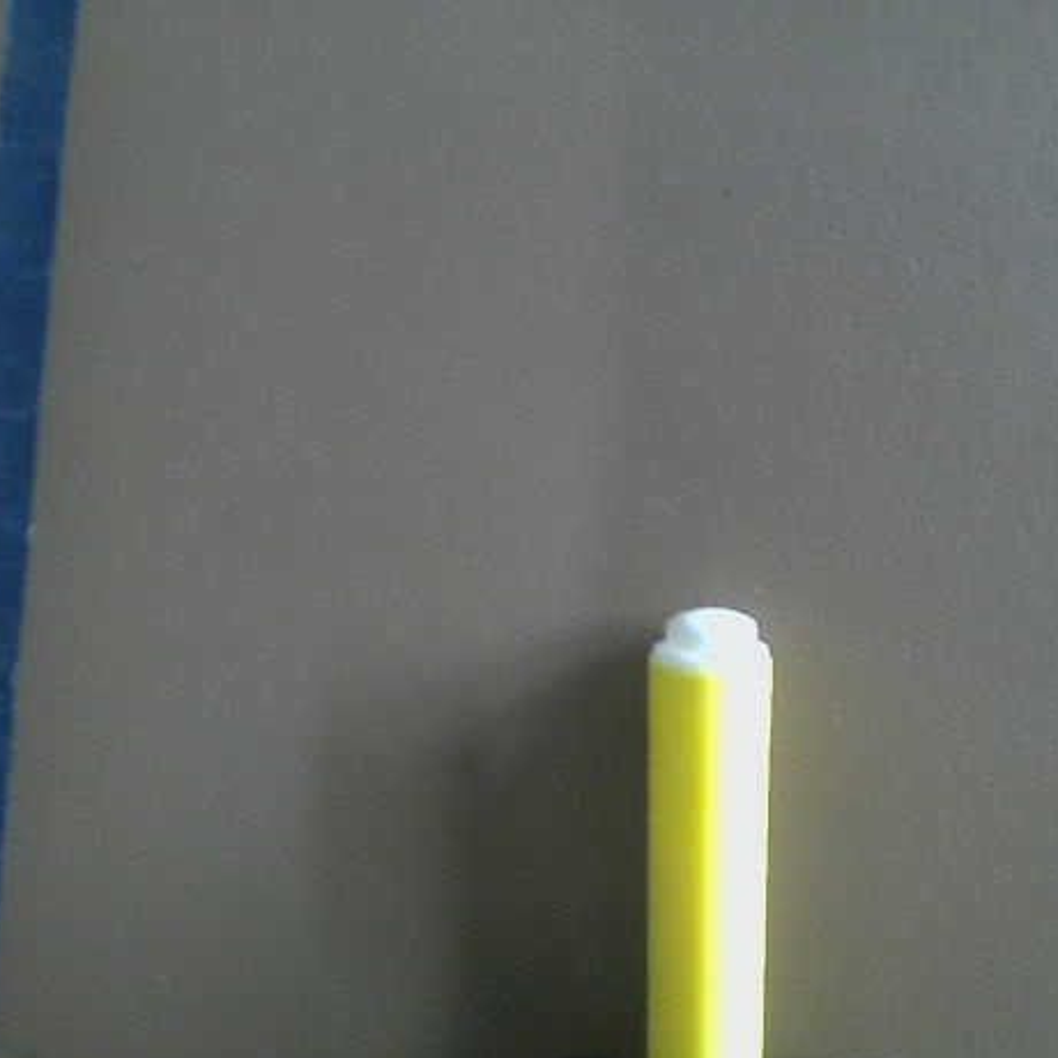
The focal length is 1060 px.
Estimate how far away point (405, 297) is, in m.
0.147
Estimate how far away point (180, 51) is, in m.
0.145
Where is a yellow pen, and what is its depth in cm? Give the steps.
Position in the image: (709, 679)
Edges: (650, 855), (768, 856)
Span in pixels = √((768 - 650)² + (856 - 855)²) = 118 px
Actual span ≈ 1.6 cm
Distance = focal length · actual span / span in pixels = 1060 · 1.6 / 118 = 14.4 cm
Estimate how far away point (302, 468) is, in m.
0.149
